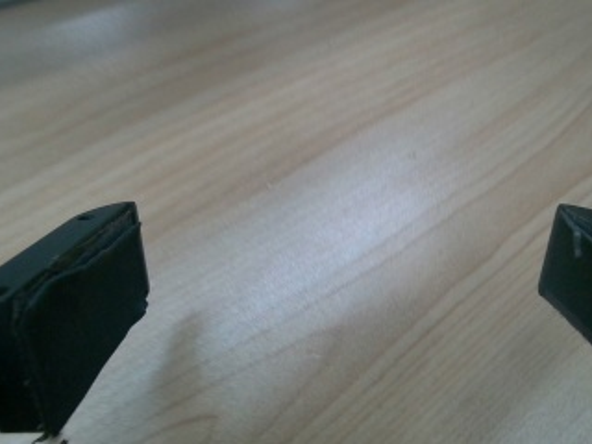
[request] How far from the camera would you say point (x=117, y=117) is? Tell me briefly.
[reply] Point (x=117, y=117) sits 15.6 cm from the camera.
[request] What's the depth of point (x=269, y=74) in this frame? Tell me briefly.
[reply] From the lens, point (x=269, y=74) is about 17.1 cm away.
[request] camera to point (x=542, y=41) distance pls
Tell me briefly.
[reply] Point (x=542, y=41) has a depth from the camera of 19.0 cm.
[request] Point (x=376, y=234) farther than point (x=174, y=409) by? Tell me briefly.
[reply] Point (x=376, y=234) is farther from the camera than point (x=174, y=409) by 2.7 cm.
